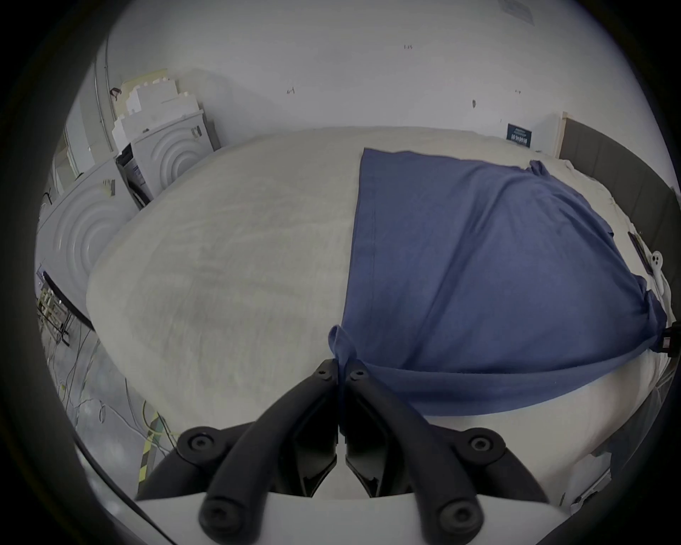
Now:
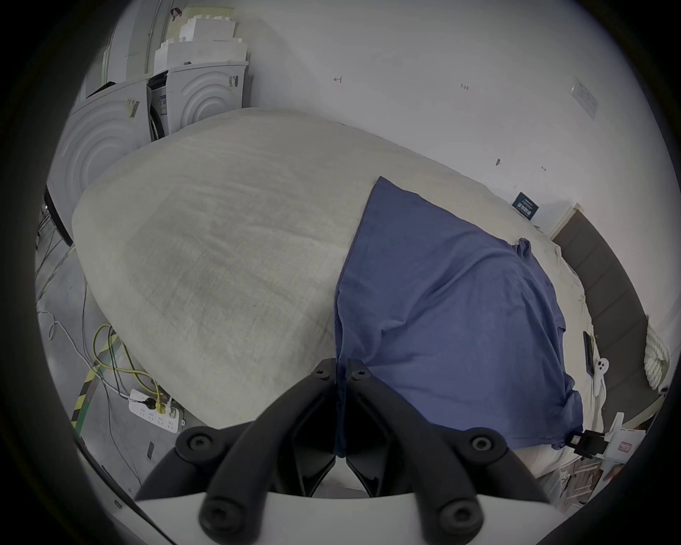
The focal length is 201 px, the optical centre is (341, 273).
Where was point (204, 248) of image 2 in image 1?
[196, 275]
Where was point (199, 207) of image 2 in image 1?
[187, 241]
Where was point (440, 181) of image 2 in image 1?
[427, 138]
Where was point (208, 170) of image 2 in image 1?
[192, 209]
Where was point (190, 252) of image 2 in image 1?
[183, 284]
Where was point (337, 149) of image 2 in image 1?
[314, 146]
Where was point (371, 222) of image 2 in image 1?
[369, 188]
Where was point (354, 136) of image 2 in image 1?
[327, 132]
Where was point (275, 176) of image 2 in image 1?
[257, 188]
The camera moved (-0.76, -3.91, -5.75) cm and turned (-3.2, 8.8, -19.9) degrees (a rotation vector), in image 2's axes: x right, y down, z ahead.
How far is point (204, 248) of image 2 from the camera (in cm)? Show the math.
Match in image 1: (196, 275)
Lens distortion: too large to triangulate
Depth by eye ≈ 23.0 cm
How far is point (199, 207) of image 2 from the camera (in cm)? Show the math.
Match in image 1: (187, 241)
Lens distortion: too large to triangulate
Depth by eye ≈ 27.4 cm
